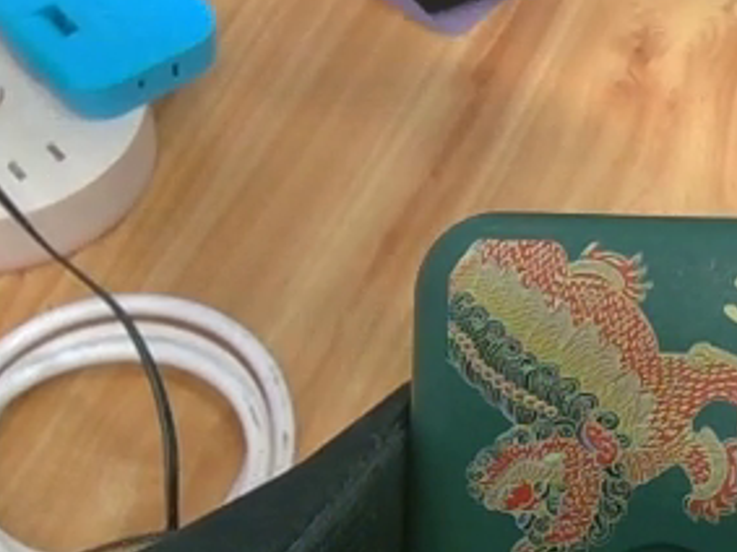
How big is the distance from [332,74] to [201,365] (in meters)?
0.14

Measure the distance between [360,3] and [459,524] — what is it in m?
0.38

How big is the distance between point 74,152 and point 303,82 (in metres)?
0.10

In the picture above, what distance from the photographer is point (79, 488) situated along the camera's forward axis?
360mm

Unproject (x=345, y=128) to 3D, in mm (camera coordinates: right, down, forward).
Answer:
(-7, -55, 438)

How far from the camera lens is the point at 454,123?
0.44m

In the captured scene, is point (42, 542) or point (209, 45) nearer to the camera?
point (42, 542)

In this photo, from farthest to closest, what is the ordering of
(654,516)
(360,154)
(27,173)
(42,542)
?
(360,154) > (27,173) > (42,542) > (654,516)

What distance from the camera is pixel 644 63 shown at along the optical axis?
1.526 ft

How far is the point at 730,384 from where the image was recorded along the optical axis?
0.11m

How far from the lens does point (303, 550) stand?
93 millimetres

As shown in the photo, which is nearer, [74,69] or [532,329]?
[532,329]

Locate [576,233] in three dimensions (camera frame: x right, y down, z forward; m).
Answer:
(0.022, -0.005, 0.119)

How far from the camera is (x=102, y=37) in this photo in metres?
0.40

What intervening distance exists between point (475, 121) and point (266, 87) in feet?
0.26

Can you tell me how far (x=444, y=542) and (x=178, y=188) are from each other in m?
0.31

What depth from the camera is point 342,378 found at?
15.06 inches

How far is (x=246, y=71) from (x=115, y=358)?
0.13 m

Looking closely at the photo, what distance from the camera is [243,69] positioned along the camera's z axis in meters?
0.45

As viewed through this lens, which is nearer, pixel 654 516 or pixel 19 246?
pixel 654 516

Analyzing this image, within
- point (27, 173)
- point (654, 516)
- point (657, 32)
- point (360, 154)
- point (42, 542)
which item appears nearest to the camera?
point (654, 516)

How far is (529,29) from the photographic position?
471 mm

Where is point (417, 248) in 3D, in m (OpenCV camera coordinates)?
(0.019, -0.010, 0.411)
